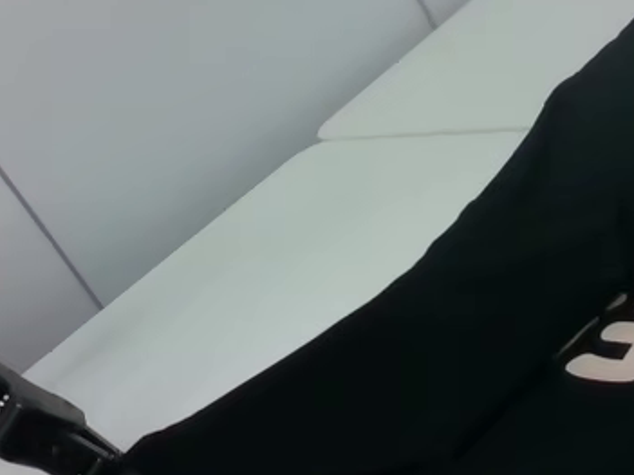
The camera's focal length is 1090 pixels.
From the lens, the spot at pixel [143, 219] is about 36 in away.
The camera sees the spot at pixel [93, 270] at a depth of 36 in.
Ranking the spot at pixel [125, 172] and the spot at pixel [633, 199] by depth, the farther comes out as the spot at pixel [125, 172].
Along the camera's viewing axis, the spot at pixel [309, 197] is 32 in out.
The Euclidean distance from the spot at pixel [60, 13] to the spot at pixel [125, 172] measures 5 in.
